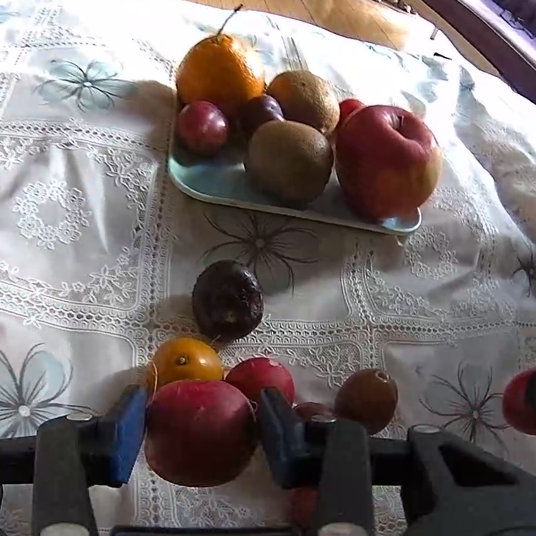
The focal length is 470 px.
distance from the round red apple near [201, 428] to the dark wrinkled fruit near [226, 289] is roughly 15 cm
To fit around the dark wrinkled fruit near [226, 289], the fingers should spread 4 cm.
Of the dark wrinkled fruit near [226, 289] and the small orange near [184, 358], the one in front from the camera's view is the small orange.
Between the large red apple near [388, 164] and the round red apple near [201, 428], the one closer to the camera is the round red apple.
